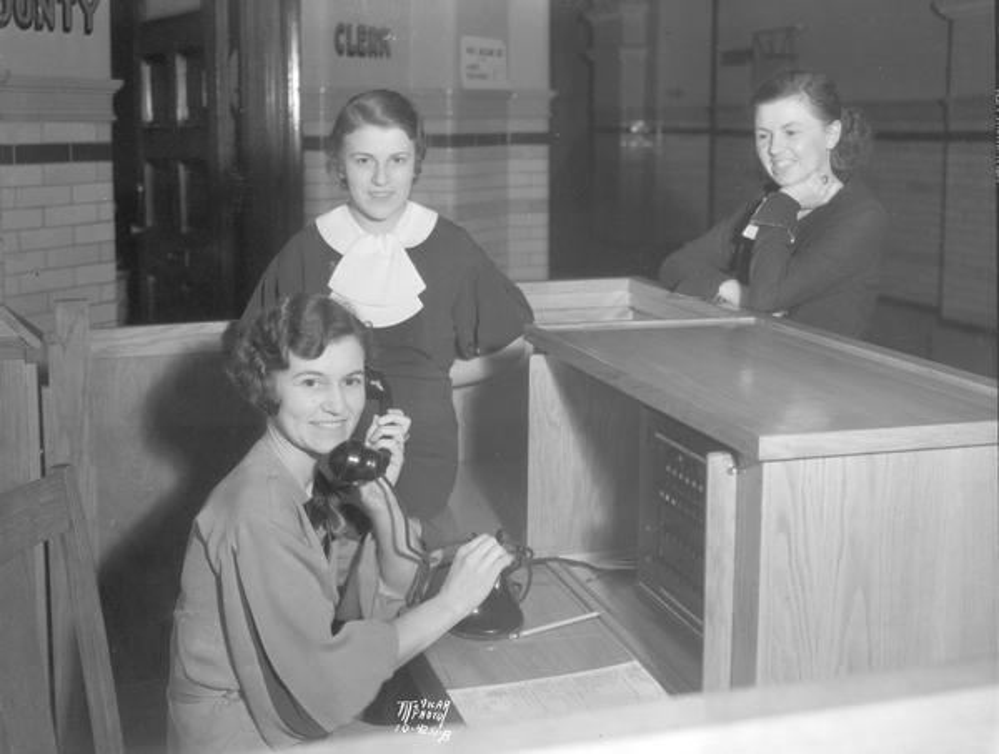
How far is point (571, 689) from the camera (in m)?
1.189
